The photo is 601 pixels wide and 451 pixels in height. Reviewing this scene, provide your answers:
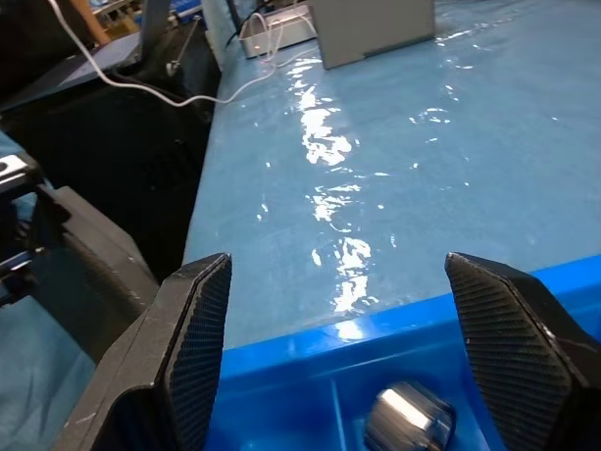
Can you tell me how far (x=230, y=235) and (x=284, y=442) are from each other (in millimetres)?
204

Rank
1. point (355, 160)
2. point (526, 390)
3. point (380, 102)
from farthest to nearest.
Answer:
point (380, 102)
point (355, 160)
point (526, 390)

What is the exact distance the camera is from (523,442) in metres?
0.071

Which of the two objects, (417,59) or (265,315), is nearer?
(265,315)

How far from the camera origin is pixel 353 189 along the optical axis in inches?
13.77

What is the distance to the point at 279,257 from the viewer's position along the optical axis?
30.5 centimetres

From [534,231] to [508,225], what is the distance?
16mm

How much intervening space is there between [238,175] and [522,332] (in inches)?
15.12

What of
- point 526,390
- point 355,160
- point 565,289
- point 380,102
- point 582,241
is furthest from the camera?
point 380,102

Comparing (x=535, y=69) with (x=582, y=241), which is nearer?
(x=582, y=241)

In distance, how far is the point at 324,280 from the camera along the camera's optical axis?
27.4 centimetres

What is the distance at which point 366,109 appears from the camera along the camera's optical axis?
476 millimetres

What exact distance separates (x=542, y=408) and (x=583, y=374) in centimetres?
1.0

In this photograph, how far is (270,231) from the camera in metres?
0.334

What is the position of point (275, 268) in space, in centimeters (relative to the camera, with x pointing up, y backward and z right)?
(-3.3, -29.6, -1.9)

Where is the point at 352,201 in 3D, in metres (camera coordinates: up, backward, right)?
(0.020, -0.337, 0.044)

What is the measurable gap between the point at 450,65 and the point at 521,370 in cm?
51.7

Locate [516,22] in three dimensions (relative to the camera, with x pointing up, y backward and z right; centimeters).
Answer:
(29.4, -56.0, 31.1)

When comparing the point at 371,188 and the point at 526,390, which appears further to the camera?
the point at 371,188

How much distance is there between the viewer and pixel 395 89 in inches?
19.49

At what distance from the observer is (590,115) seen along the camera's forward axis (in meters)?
0.337

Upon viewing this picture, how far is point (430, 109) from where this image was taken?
428mm

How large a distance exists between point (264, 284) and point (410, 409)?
0.153 meters
